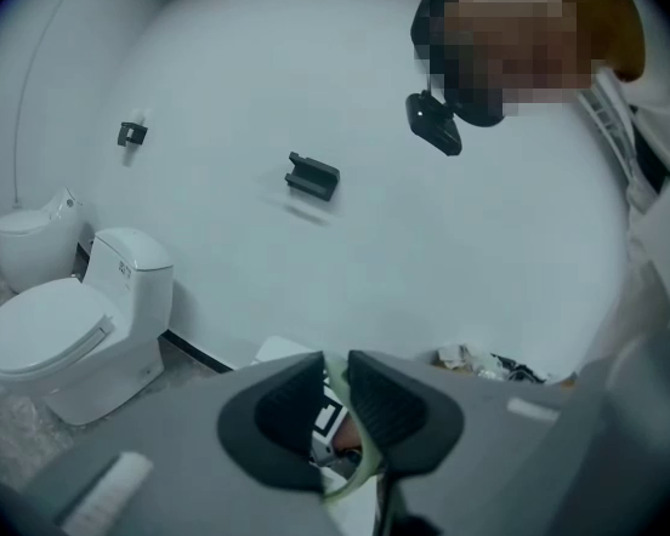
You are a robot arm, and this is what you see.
> Quick one: depth of point [210, 113]? No need to be exact. Answer in a sentence.
The distance between the lens and point [210, 113] is 0.57 m.
> distance from point [378, 319] to point [239, 211]? No need to be exact. Answer in a sentence.
The 3D distance between point [378, 319] and point [239, 211] comes to 0.71 m.
> Is point [239, 211] at a shallower depth than point [262, 329]?
Yes.
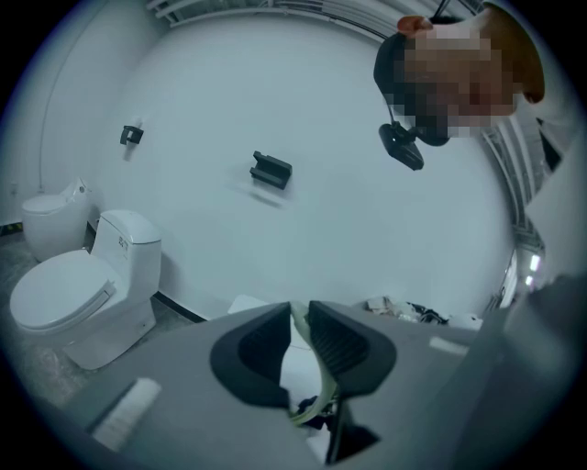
> Quick one: depth of point [180, 251]? No need to be exact. Answer in a sentence.
The distance between the lens and point [180, 251] is 0.68 m.
> distance from point [319, 222] to point [188, 249]? No need to be exact. Answer in a sentence.
The 3D distance between point [319, 222] and point [188, 249] comes to 0.75 m.
